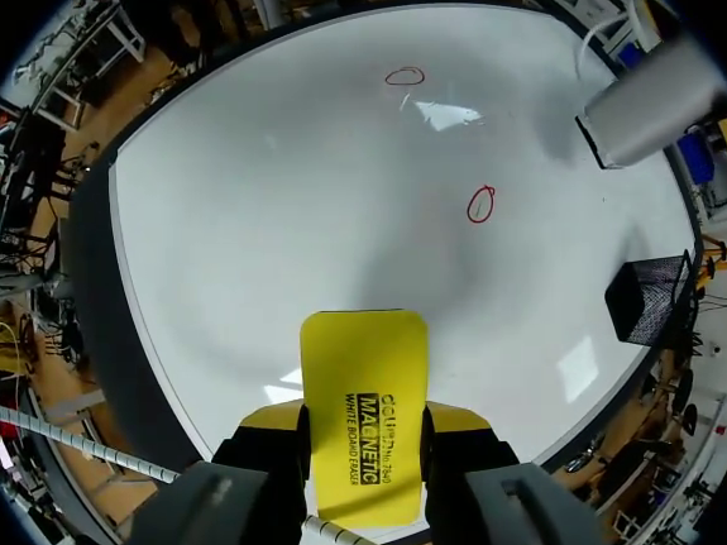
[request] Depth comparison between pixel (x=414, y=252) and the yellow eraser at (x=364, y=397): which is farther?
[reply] Pixel (x=414, y=252).
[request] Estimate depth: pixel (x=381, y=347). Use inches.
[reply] 3.6 in.
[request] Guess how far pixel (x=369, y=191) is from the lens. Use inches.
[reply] 8.2 in.
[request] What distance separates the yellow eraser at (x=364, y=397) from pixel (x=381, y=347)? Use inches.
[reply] 0.8 in.
